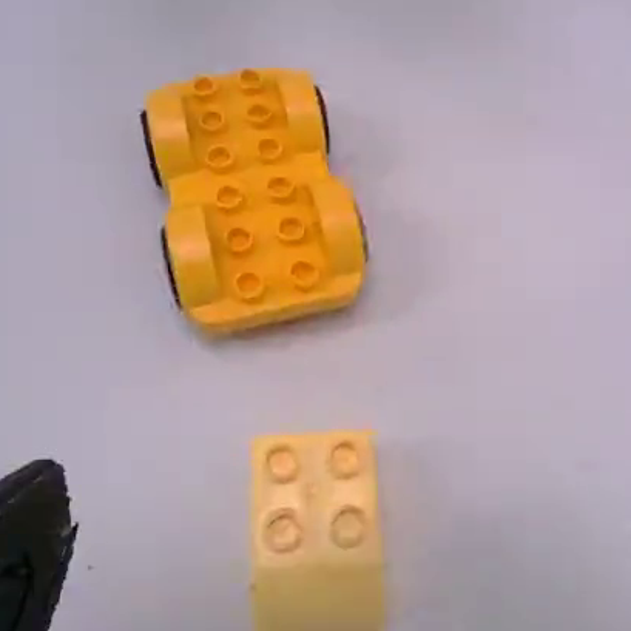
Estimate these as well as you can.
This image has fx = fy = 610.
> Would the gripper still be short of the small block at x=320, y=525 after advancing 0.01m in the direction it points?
yes
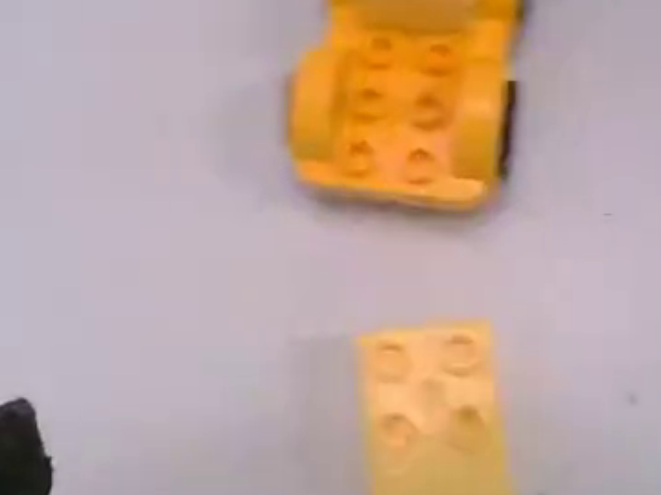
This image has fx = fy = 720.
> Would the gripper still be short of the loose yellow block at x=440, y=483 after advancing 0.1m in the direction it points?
no
